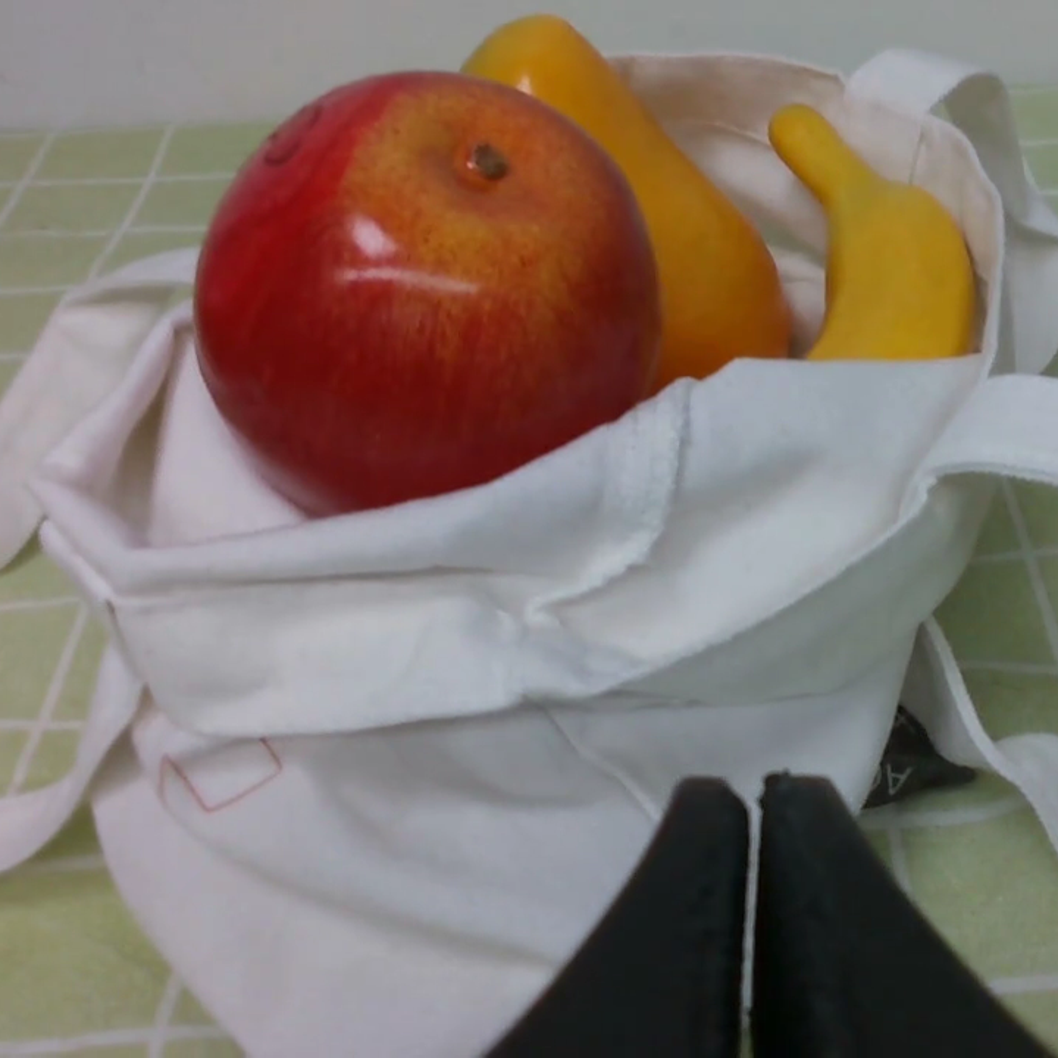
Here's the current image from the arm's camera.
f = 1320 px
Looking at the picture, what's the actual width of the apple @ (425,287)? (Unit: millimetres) The width of the apple @ (425,287) is 75 mm.
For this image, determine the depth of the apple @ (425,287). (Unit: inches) The distance between the lens and the apple @ (425,287) is 7.8 in.
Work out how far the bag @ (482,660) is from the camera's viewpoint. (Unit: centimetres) The range from the camera to the bag @ (482,660) is 20.9 cm.
